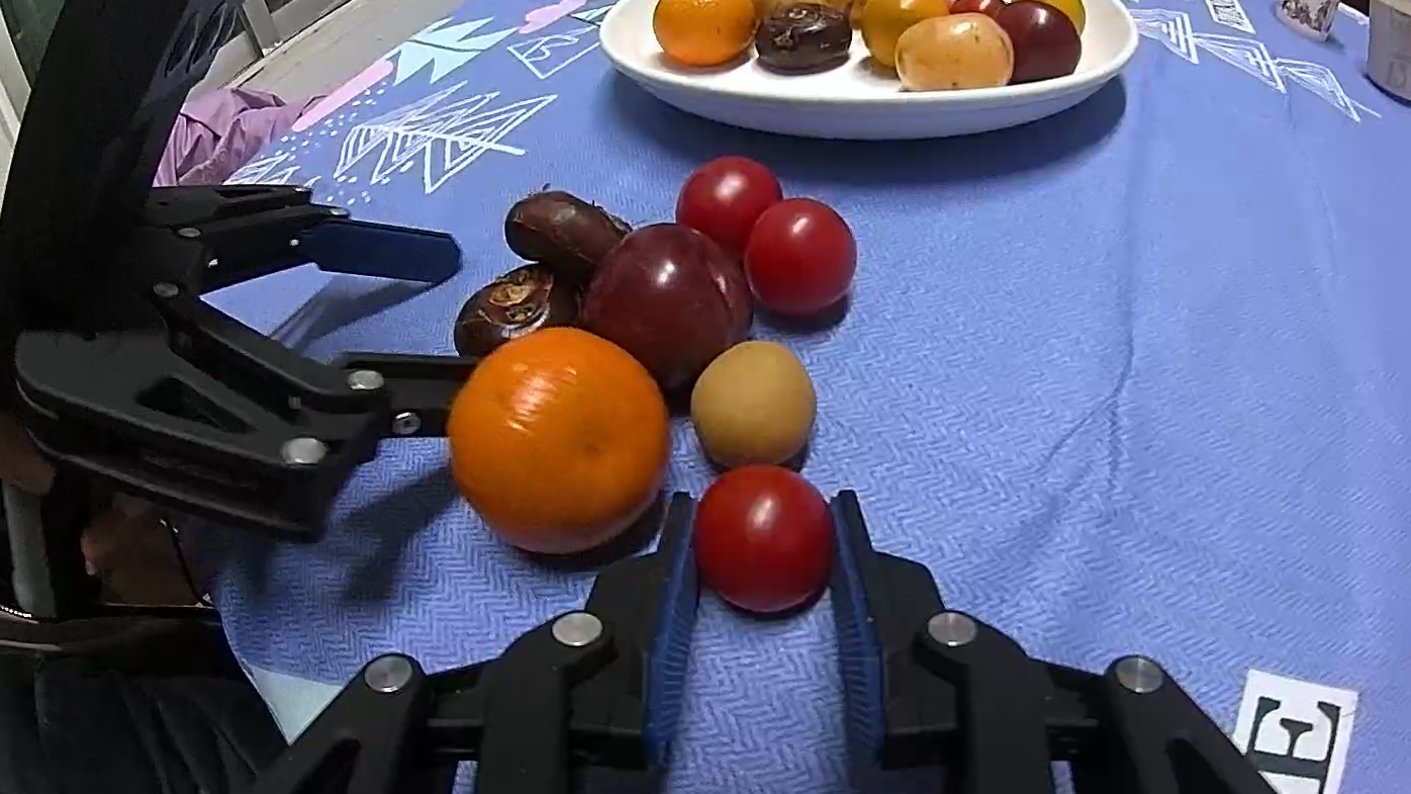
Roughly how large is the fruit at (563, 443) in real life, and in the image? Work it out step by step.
Real size ≈ 4.4 cm
Edges: (486, 357), (633, 522)
Size in pixels = √((633 - 486)² + (522 - 357)²) = 221 px
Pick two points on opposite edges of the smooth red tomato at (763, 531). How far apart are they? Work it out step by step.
Real size ≈ 2.7 cm
Edges: (763, 465), (763, 613)
Size in pixels = 613 - 465 = 148 px
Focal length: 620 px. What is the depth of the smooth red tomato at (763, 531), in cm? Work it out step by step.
Depth = focal length · real size / size in pixels = 620 · 2.7 / 148 = 11.3 cm
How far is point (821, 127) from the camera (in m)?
0.196
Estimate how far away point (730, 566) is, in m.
0.105
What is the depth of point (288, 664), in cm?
10.9
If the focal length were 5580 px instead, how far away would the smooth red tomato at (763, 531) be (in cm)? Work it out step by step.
Depth = focal length · real size / size in pixels = 5580 · 2.7 / 148 = 101.8 cm
